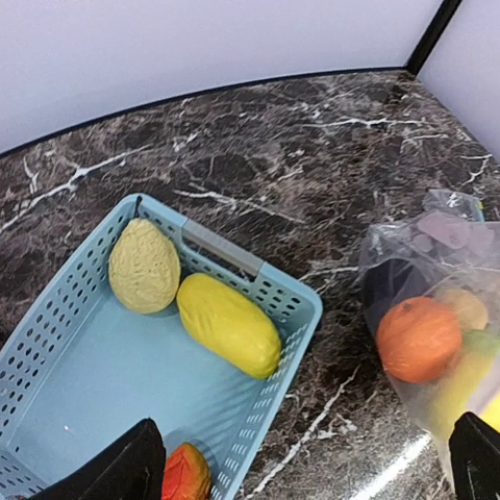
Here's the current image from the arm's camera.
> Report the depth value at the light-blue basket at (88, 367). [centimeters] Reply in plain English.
29.3 cm or so.
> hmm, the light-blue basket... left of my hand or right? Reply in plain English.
My answer: left.
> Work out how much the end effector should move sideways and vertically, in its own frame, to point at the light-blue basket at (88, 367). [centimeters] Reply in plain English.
The gripper should go 21.0 cm left and 13.4 cm down.
